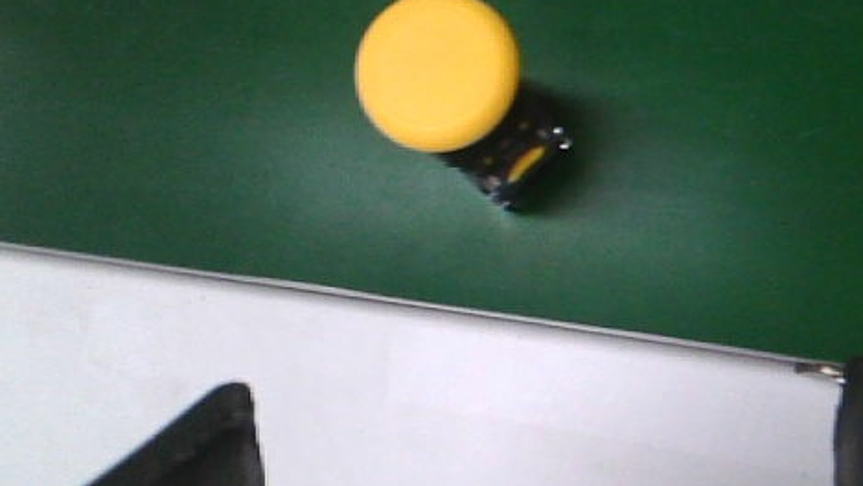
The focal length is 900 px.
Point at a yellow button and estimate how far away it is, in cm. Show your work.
Position in the image: (437, 57)
Opposite edges: (356, 70), (517, 70)
Apparent size = 517 - 356 = 161 px
Physical size ≈ 3.6 cm
Depth = focal length · physical size / apparent size = 900 · 3.6 / 161 = 20.1 cm
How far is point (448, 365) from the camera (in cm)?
32.8
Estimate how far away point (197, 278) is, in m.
0.35
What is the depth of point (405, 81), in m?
0.20
